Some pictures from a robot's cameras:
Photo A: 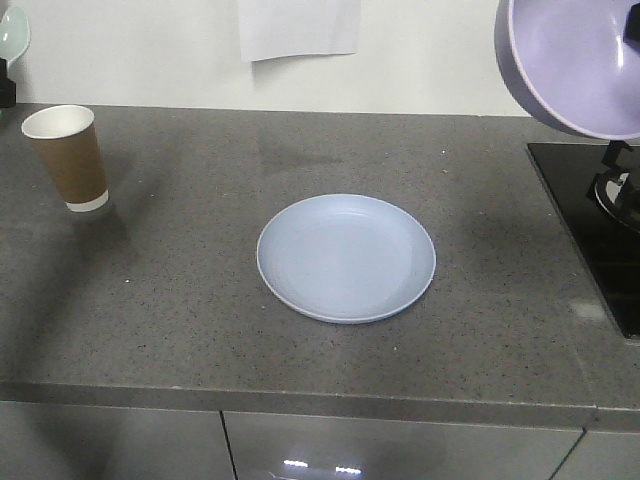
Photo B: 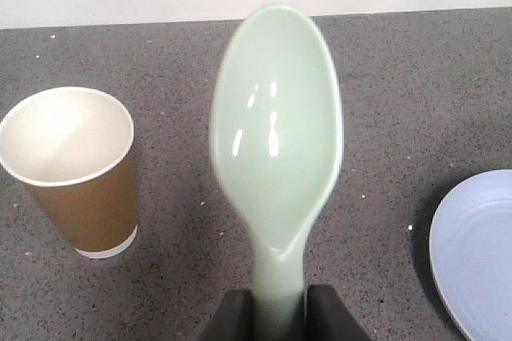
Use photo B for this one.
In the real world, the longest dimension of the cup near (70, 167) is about 5 inches.
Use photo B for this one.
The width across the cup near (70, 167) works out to 3 inches.
